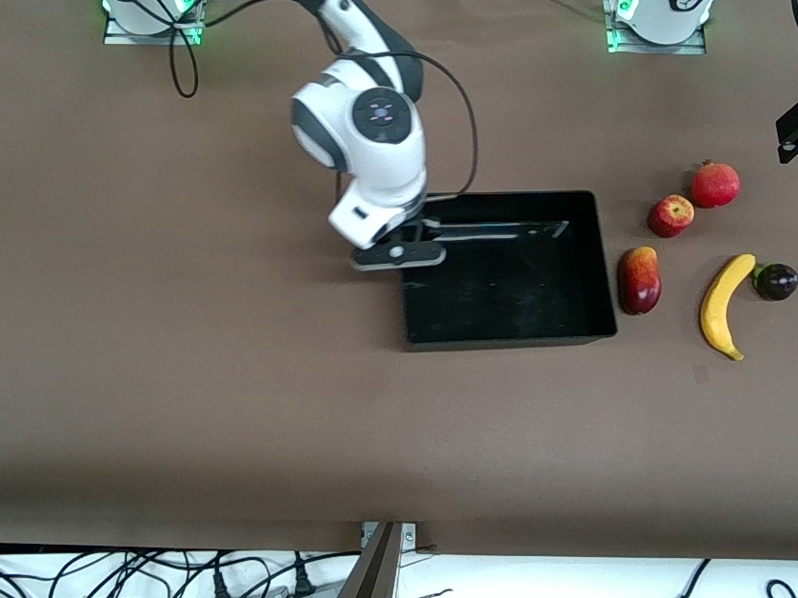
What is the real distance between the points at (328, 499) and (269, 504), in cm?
9.1
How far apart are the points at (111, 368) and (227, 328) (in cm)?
20.0
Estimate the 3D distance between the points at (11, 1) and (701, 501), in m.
1.606
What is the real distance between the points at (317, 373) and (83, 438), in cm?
38.9
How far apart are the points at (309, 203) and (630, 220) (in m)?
0.591
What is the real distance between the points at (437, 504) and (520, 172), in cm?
60.3
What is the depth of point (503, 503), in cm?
98.1
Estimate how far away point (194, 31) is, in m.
1.267
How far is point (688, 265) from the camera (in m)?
1.106
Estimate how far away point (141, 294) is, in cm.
108.7
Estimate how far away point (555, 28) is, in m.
1.268
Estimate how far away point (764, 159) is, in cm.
117.1
